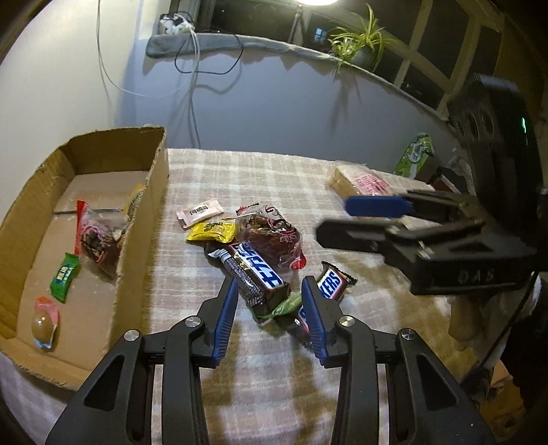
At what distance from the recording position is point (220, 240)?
0.18m

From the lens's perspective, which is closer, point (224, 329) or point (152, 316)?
point (224, 329)

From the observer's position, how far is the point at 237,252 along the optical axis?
0.17 m

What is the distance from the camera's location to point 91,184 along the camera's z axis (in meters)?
0.20

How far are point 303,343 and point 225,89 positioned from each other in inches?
26.48

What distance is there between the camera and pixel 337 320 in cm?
7.6

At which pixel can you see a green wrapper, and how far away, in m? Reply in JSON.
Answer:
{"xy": [288, 305], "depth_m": 0.147}

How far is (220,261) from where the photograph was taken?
0.606 feet

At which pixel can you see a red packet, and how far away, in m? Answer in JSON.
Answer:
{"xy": [98, 240], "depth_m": 0.124}

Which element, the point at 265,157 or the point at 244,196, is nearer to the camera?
the point at 244,196

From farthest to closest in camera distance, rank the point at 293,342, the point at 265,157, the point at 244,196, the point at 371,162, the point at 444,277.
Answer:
the point at 371,162 > the point at 265,157 > the point at 244,196 > the point at 293,342 > the point at 444,277

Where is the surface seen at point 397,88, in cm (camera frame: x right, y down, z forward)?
(49.9, -54.7, 58.0)

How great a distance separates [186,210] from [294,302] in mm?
141

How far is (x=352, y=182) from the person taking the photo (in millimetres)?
265

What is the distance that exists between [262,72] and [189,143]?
346mm

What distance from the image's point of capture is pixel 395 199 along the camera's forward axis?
15.2 centimetres

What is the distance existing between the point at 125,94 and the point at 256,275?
64.0cm

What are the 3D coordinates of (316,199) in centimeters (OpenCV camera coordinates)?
(6.0, -3.8, 27.3)

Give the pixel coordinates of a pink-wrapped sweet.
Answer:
[45, 320]

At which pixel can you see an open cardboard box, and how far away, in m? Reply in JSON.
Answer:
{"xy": [137, 212], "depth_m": 0.124}

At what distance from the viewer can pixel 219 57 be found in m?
0.46

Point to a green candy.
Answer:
[63,279]
